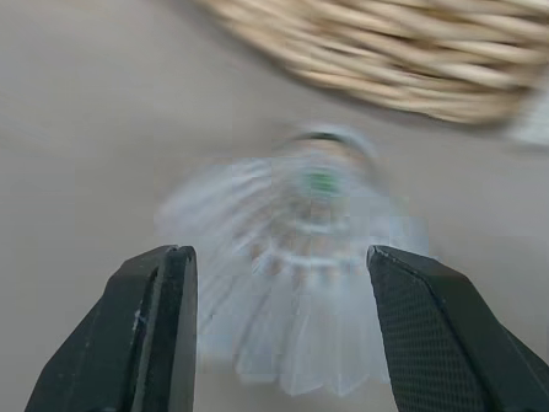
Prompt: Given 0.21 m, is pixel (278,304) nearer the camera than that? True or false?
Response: true

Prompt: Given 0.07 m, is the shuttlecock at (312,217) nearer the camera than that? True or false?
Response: false

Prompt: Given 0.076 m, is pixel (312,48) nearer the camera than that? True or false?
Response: false

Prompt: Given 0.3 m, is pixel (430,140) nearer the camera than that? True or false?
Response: true

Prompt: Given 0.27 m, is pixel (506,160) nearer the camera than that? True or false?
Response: true

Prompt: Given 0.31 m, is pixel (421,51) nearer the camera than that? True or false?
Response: true

